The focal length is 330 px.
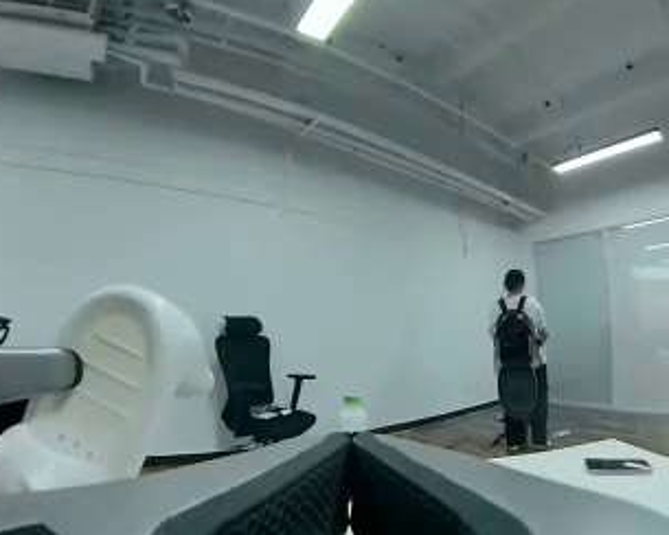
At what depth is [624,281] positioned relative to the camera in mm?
3318

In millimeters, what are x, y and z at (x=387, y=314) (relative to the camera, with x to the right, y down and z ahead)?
(530, 479, 3290)

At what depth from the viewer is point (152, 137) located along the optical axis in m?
2.42

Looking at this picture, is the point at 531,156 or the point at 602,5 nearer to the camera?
the point at 602,5

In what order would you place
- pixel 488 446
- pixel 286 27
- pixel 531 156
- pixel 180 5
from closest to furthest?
1. pixel 180 5
2. pixel 286 27
3. pixel 488 446
4. pixel 531 156

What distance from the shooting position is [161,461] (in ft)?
7.07

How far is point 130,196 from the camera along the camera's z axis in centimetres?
230.3

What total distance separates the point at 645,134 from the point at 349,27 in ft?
9.90

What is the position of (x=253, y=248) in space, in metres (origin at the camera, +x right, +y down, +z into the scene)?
(-0.676, -0.154, 2.718)

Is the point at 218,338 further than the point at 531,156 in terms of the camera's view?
No

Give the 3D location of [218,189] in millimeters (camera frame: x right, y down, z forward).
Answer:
(-965, -642, 2639)

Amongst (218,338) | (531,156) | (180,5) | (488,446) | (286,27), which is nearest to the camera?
(180,5)

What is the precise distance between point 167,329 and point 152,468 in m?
2.71

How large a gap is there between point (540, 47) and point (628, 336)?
11.514 ft

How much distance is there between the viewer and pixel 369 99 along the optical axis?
3276mm

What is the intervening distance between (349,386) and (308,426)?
2.729 feet

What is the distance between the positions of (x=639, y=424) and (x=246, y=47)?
534.4 cm

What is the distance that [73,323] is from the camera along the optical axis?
200 millimetres

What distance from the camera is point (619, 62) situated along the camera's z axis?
2429mm

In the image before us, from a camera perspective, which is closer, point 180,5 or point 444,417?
point 180,5

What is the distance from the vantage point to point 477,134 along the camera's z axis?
3.67 m

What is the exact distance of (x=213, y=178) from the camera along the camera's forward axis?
2632 mm

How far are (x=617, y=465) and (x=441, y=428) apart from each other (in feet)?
9.80
